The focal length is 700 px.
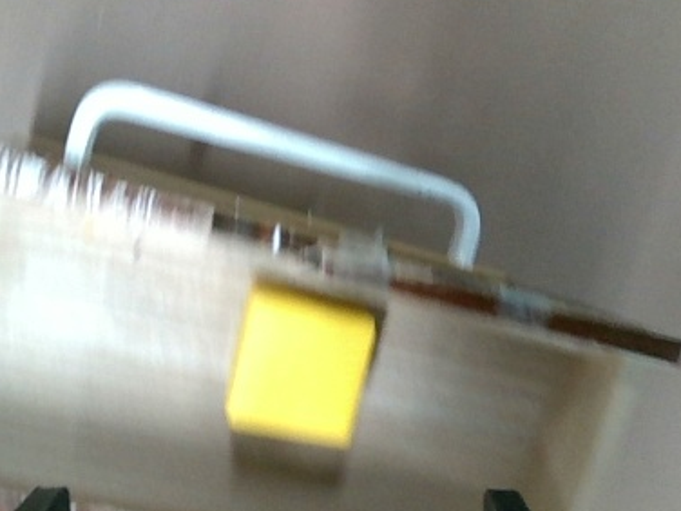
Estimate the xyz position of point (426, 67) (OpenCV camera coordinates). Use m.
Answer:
(0.052, -0.114, 0.424)

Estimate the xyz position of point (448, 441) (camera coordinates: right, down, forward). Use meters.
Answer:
(0.050, 0.087, 0.331)

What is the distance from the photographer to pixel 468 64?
1.401 feet

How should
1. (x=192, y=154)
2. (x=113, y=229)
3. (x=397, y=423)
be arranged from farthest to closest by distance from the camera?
(x=192, y=154), (x=397, y=423), (x=113, y=229)

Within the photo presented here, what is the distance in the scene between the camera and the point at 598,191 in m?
0.450

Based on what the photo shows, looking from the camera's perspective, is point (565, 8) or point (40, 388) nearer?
point (40, 388)

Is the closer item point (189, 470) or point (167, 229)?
point (167, 229)

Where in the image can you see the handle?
(281, 144)

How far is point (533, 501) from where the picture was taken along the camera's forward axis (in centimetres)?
32.1

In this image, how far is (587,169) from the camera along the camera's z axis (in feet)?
1.466

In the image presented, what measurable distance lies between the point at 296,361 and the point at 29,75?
24.8 cm

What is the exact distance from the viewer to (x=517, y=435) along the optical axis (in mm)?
333

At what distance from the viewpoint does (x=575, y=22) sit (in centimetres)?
43.2

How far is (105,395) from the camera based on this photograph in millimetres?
308

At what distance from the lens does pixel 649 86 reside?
44.4 centimetres

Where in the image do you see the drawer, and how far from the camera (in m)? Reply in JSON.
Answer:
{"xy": [46, 325], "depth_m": 0.301}

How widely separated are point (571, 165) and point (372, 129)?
129mm

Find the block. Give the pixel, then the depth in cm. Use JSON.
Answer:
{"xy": [303, 370], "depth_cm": 27.4}

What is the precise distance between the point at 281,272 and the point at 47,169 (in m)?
0.091

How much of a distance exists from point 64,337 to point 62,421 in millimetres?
37
